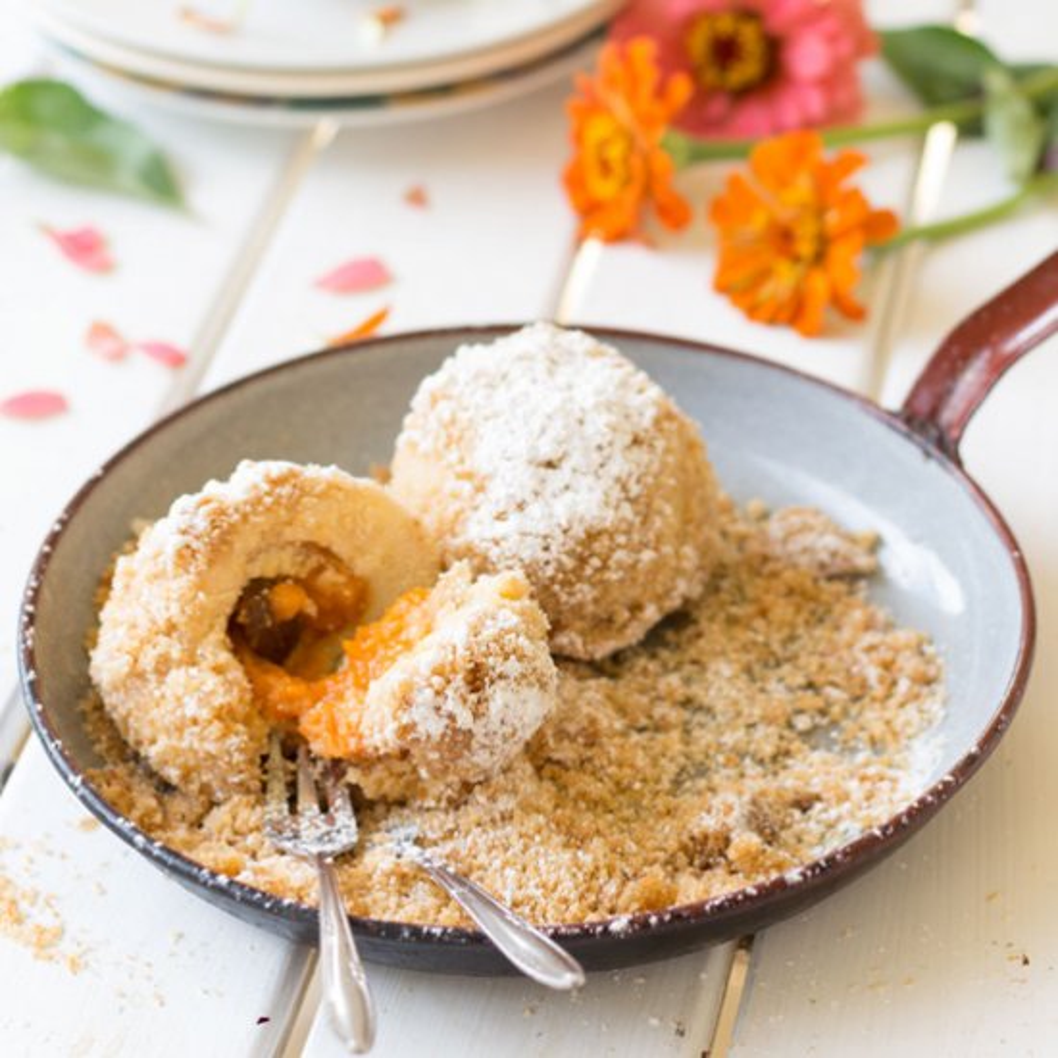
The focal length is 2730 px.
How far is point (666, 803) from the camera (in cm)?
52.1
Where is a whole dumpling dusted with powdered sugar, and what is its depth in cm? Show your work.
Location: (564, 481)
Edges: (441, 370), (691, 597)
Apparent size = √((691 − 441)² + (597 − 370)²) = 338 px
Physical size ≈ 6.8 cm
Depth = focal length × physical size ÷ apparent size = 2730 × 6.8 ÷ 338 = 54.9 cm
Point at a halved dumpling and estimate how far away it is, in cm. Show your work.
Location: (222, 597)
Edges: (122, 731), (368, 481)
Apparent size = √((368 − 122)² + (731 − 481)²) = 351 px
Physical size ≈ 6.7 cm
Depth = focal length × physical size ÷ apparent size = 2730 × 6.7 ÷ 351 = 52.1 cm
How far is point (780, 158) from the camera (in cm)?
68.8
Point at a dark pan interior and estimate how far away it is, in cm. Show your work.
Location: (747, 454)
Edges: (54, 539), (1001, 539)
Apparent size = 1001 − 54 = 947 px
Physical size ≈ 20.5 cm
Depth = focal length × physical size ÷ apparent size = 2730 × 20.5 ÷ 947 = 59.1 cm
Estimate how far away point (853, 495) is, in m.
0.599
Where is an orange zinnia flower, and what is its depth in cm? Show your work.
Location: (795, 233)
Edges: (783, 322), (808, 133)
Apparent size = √((808 − 783)² + (322 − 133)²) = 191 px
Physical size ≈ 4.8 cm
Depth = focal length × physical size ÷ apparent size = 2730 × 4.8 ÷ 191 = 68.6 cm
